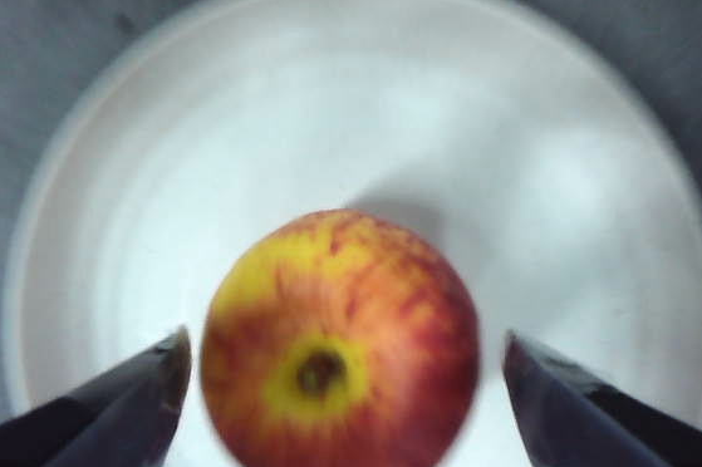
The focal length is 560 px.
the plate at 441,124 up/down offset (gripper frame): 4.2cm up
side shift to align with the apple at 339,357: 0.2cm to the left
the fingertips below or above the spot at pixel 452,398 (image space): Above
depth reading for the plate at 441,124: 17.4cm
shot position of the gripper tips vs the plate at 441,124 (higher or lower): Lower
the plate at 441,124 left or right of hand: Right
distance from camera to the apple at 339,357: 11.8cm
